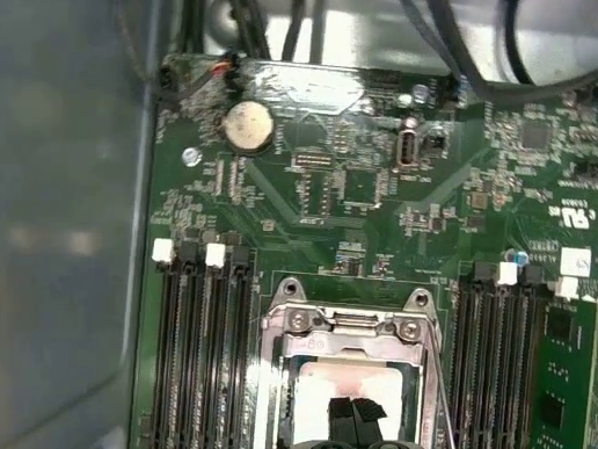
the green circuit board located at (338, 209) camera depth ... 19.6 centimeters
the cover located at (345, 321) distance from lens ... 18.8 centimeters
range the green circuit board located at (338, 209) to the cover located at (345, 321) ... 4.7 centimeters
